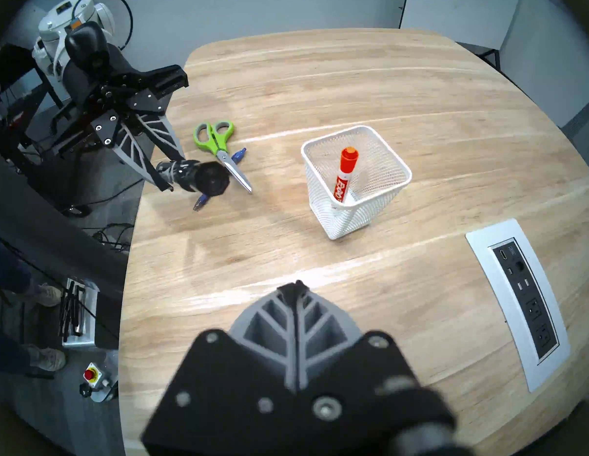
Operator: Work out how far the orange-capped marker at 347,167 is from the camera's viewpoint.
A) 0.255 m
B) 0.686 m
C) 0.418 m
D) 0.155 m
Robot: A
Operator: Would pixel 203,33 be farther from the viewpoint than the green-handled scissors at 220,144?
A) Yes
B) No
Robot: A
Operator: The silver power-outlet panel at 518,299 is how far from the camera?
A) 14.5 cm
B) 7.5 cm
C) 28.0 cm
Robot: C
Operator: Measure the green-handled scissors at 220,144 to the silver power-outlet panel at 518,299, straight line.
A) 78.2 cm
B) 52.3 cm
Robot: B
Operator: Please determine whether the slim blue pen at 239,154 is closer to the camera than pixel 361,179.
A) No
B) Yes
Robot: A
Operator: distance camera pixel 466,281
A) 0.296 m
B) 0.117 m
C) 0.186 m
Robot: A
